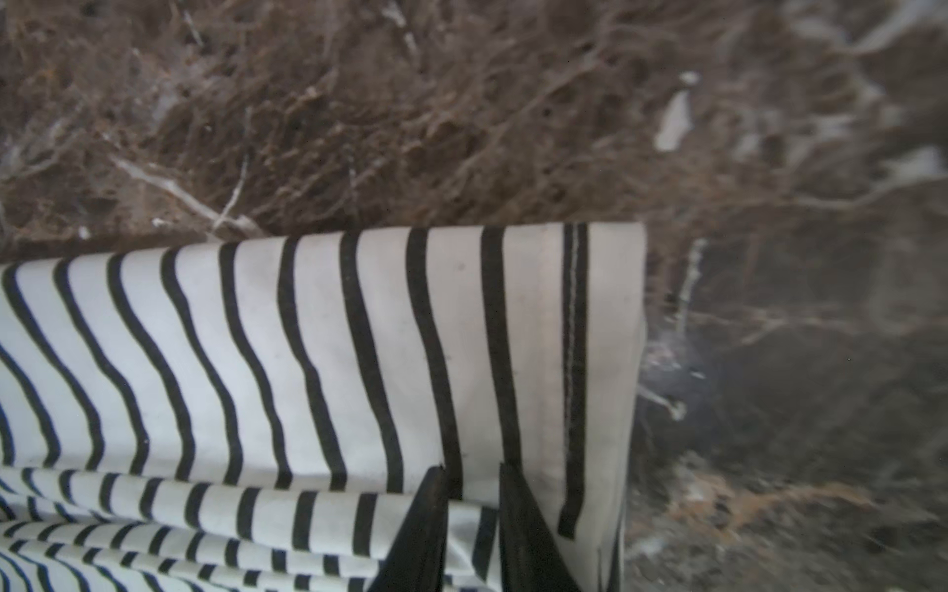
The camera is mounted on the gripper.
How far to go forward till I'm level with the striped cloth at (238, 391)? That'd be 0.020 metres.
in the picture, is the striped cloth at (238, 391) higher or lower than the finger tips In the picture, the striped cloth at (238, 391) appears higher than the finger tips.
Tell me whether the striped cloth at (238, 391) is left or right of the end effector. The answer is left.
